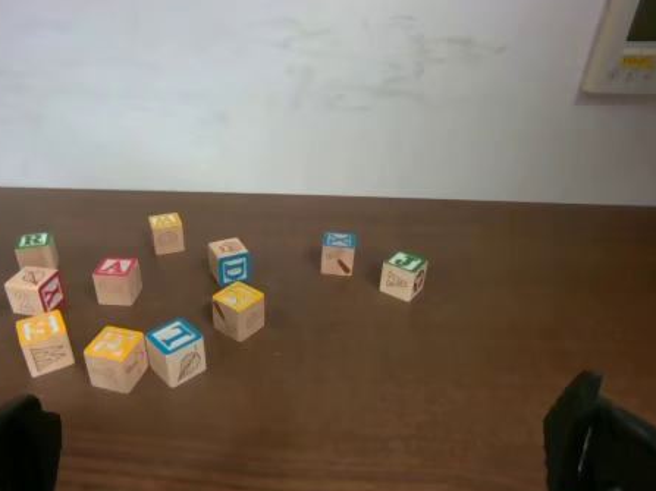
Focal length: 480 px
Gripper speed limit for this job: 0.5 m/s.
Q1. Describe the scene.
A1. Wooden alphabet blocks with colored faces are scattered on a dark brown tabletop, mostly toward the left. A pale wall stands behind the table, with part of a white device or frame at the upper right. Black gripper fingers show at the lower left and right edges.

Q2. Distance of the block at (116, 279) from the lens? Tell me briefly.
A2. The camera is 38.7 cm from the block at (116, 279).

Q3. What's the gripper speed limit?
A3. The gripper speed limit is 0.5 m/s.

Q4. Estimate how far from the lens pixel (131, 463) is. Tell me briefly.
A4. I'd estimate 26.9 cm.

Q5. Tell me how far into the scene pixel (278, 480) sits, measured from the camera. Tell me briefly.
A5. Pixel (278, 480) sits about 27.0 cm away.

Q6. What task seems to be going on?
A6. The gripper seems to be about to pick up or arrange the alphabet blocks on the table.

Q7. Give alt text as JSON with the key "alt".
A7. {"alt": "Wooden alphabet blocks scattered on a dark brown table, seen between black gripper fingers"}

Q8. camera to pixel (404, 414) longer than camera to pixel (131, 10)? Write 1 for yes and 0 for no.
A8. 0

